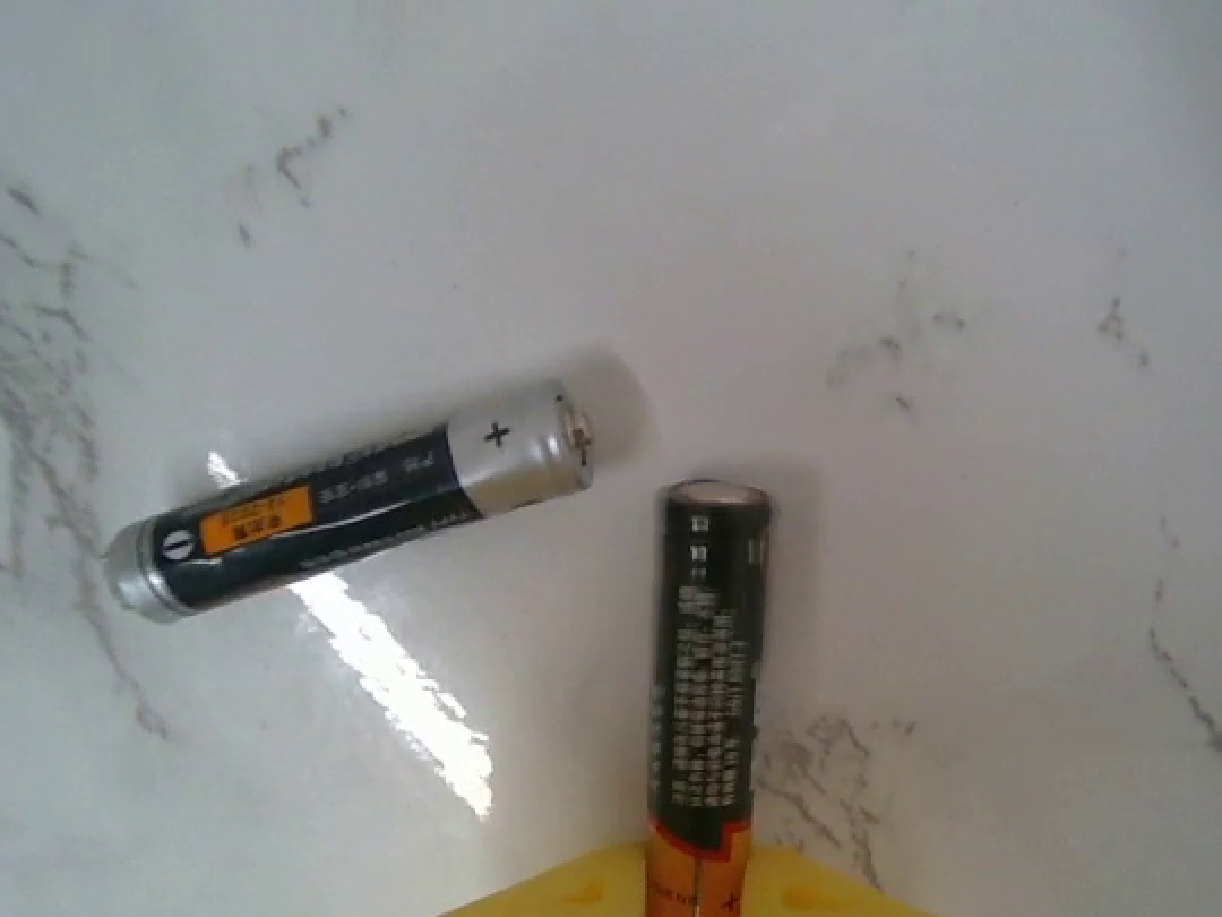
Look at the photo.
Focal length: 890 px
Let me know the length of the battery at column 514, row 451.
~4.5 cm
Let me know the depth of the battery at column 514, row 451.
~7.5 cm
